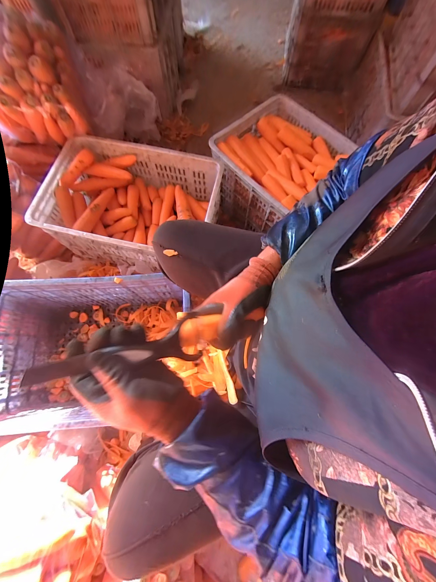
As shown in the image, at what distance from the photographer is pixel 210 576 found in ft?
1.958

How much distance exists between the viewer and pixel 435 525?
119 millimetres

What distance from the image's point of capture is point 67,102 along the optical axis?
0.682 metres

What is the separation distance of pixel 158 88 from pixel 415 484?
1.440 m

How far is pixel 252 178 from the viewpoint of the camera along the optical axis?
729 mm

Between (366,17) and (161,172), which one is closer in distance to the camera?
(161,172)

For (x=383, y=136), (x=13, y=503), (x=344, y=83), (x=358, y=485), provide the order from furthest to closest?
(x=344, y=83) > (x=13, y=503) > (x=383, y=136) > (x=358, y=485)

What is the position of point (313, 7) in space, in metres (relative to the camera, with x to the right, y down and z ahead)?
(0.437, -1.300, 1.020)

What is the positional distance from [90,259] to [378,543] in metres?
0.977

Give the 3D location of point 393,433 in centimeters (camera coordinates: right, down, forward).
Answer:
(11.3, 9.1, 14.3)

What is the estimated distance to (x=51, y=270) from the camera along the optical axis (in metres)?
0.806

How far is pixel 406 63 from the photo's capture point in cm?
77.8

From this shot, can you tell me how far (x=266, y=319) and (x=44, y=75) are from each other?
95.2 centimetres

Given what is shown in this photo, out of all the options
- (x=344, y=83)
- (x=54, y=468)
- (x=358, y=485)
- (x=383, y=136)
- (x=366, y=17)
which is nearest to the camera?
(x=358, y=485)

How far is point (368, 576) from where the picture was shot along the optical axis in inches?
6.37

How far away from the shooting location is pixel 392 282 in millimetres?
159

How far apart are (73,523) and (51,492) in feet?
0.311

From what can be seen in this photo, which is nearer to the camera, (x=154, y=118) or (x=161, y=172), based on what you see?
(x=161, y=172)

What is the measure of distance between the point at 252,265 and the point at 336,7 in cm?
145.7

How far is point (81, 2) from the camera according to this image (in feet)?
2.695

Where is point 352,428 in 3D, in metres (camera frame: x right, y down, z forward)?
(0.097, 0.099, 0.160)

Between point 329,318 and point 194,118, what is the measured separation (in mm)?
1493

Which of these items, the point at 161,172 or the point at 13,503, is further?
the point at 161,172
